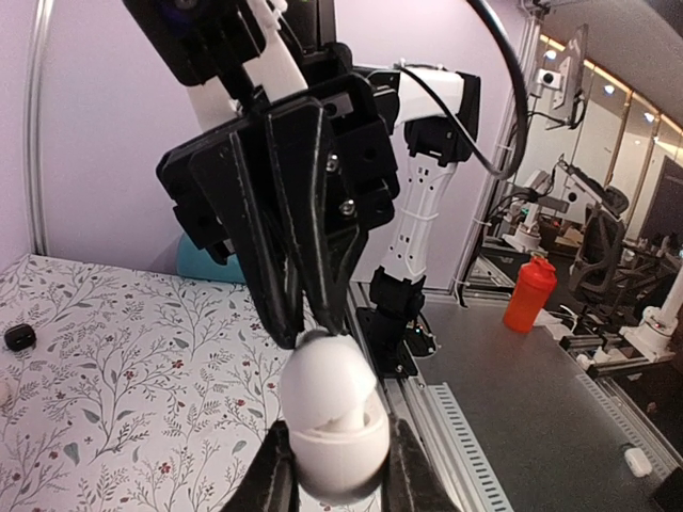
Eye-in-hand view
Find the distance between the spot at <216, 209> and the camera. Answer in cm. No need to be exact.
Maybe 11 centimeters.

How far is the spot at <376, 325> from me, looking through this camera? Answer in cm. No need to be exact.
62 centimeters or so.

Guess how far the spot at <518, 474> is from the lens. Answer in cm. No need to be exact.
Approximately 39 centimeters.

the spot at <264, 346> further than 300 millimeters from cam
yes

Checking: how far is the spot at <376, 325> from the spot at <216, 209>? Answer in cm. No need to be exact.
54 centimeters

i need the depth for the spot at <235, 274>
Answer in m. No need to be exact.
Maybe 0.71 meters.

